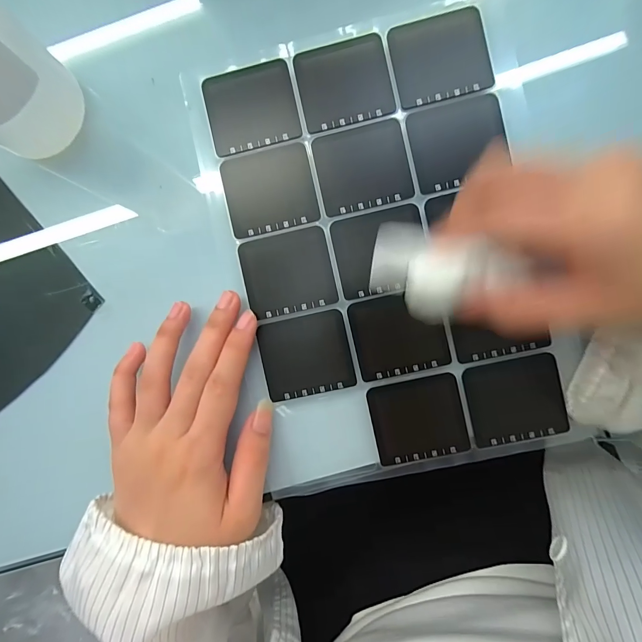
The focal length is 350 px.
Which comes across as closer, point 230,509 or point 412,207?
point 230,509

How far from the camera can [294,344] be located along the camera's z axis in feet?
0.727

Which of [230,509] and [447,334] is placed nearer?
[230,509]

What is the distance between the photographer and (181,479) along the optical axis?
18.8 centimetres

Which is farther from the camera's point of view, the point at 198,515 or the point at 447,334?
the point at 447,334

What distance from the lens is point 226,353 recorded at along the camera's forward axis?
0.672 ft

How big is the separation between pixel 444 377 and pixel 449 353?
0.051 ft

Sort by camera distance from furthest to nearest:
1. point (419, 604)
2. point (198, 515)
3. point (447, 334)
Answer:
point (419, 604), point (447, 334), point (198, 515)

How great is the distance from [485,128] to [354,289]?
0.124m

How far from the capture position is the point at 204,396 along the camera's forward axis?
0.653ft

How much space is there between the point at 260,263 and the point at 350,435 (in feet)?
0.403

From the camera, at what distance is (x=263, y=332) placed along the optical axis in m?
0.221

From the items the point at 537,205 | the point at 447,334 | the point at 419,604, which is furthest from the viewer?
the point at 419,604

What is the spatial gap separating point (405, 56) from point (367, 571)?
42.3 cm

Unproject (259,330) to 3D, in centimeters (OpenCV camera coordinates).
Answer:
(-3.9, 0.6, 22.2)

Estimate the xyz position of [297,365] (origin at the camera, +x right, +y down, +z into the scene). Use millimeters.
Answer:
(-15, 28, 221)

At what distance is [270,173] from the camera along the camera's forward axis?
8.70 inches

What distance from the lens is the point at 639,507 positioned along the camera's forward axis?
0.265 metres

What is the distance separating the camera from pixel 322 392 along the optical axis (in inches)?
8.67

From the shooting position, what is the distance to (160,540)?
0.187 meters

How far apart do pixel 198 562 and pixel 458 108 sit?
0.296 metres

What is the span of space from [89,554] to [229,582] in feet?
0.259

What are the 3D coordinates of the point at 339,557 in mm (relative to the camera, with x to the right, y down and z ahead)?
(18, 232, 342)
